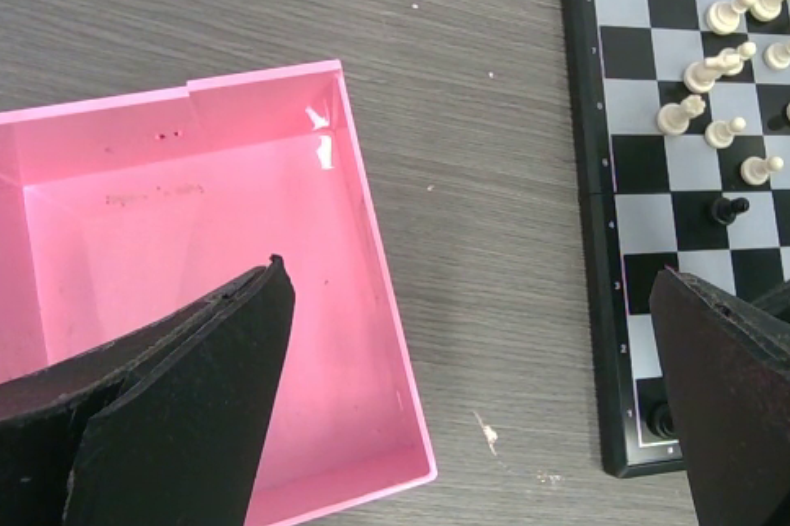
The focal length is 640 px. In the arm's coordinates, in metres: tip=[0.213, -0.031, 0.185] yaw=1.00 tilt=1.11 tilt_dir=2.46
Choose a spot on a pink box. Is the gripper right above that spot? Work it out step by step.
Pink box: at (162, 221)
Spot straight below the gripper: (400, 322)
Offset right in the image ≈ -0.113 m
Offset up in the image ≈ 0.045 m
Image right, in the arm's axes = (cos(yaw), sin(yaw)) = (cos(1.00), sin(1.00)) = (0.540, 0.841)
Image up, in the arm's axes = (-sin(yaw), cos(yaw)) = (-0.841, 0.540)
Move = offset right * image right + offset up * image up = -0.113 * (0.540, 0.841) + 0.045 * (-0.841, 0.540) = (-0.099, -0.071) m
Target = tip + move = (0.213, -0.031) + (-0.099, -0.071) = (0.114, -0.102) m
Length of the move = sqrt((-0.099)^2 + (-0.071)^2) = 0.122 m
Lined up (within 0.02 m)? 0.122 >= 0.02, so no
